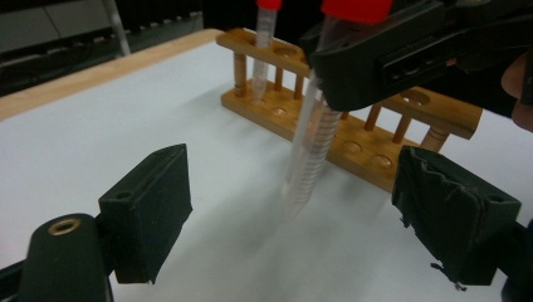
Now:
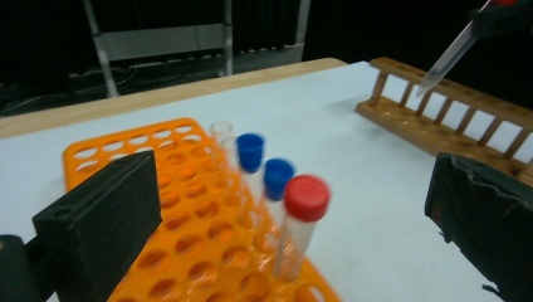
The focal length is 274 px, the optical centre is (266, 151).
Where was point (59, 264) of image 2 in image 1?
on the gripper
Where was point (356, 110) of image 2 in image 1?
[222, 103]
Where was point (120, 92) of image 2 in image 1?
out of view
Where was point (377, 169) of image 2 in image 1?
[239, 196]
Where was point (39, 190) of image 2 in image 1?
out of view
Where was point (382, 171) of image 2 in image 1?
[245, 199]
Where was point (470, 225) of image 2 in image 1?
on the gripper
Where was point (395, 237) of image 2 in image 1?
out of view
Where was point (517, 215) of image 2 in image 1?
on the gripper
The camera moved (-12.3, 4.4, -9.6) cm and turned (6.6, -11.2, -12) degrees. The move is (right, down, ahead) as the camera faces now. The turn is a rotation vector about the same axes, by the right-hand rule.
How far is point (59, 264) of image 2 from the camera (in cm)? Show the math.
Match in image 1: it moves with the camera, so can't triangulate
Depth ≈ 5.4 cm
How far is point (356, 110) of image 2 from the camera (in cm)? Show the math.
Match in image 1: (222, 103)
Lens distortion: small
With the camera's turn undone = (222, 103) rotated by (-6.6, 11.2, 12) degrees = (283, 133)
Disparity in x = 283 − 356 = -73 px
Pixels from centre = 283 − 266 = 17 px
Depth = (focal length × move right − pixels from centre × move ahead) / disparity = (274 × (-12.3) − 17 × (-9.6)) / (-73) = (-3370.2 − (-163.2)) / (-73) = -3207 / (-73) = 43.9 cm
